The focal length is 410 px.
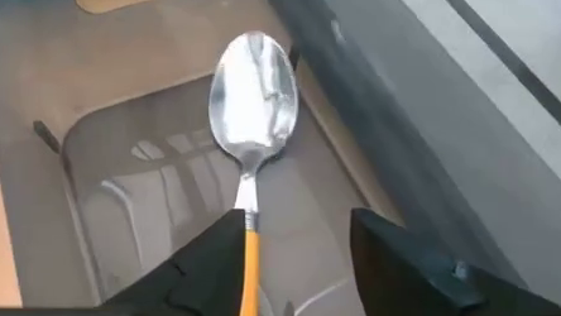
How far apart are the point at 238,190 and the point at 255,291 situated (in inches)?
1.77

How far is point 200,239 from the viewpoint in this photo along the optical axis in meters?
0.084

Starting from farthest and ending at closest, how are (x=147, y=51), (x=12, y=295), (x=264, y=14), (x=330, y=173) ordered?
(x=264, y=14), (x=147, y=51), (x=330, y=173), (x=12, y=295)

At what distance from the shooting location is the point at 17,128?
0.185 metres

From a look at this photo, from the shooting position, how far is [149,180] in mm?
180

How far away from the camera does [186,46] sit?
0.725ft

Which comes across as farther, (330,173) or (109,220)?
(330,173)

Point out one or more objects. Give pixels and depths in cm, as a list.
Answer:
- grey tray (154, 197): 17.6 cm

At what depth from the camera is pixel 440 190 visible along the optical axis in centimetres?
17.1

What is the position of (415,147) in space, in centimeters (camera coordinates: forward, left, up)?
(17.9, -5.7, 0.5)

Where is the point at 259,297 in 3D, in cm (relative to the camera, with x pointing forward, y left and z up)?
(15.8, 0.8, -5.4)

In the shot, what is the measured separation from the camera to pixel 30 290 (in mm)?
154

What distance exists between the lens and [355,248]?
10.2cm

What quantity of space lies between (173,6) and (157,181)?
11.2 cm

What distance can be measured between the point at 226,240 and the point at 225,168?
0.339 ft

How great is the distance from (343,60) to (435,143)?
59 mm

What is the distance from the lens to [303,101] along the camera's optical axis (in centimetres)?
20.8

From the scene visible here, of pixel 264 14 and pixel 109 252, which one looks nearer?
pixel 109 252
